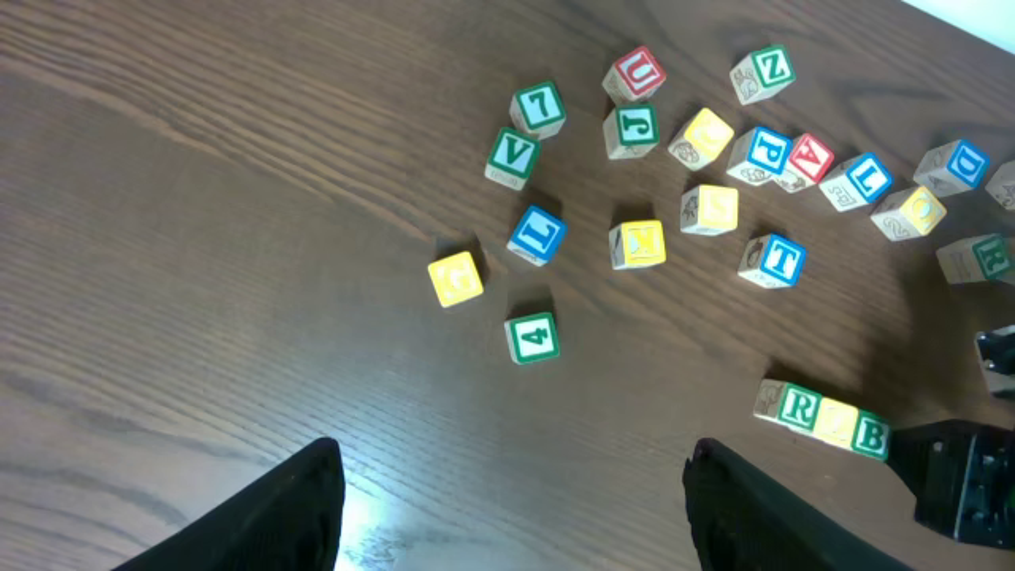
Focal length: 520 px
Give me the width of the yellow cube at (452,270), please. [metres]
0.030 m.
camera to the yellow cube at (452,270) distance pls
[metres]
0.347 m.
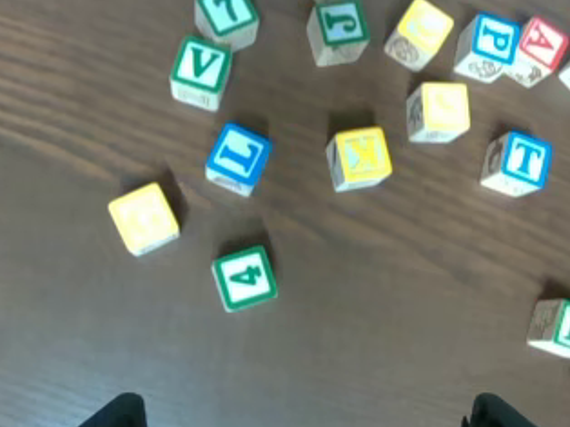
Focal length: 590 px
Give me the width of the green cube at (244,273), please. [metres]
0.031 m.
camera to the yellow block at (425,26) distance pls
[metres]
0.377 m.
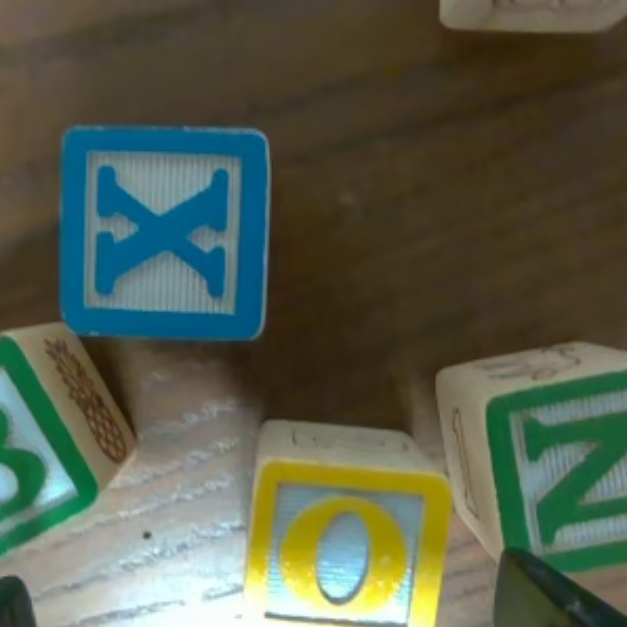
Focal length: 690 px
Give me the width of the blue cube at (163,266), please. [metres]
0.030 m.
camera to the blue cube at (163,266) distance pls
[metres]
0.100 m.
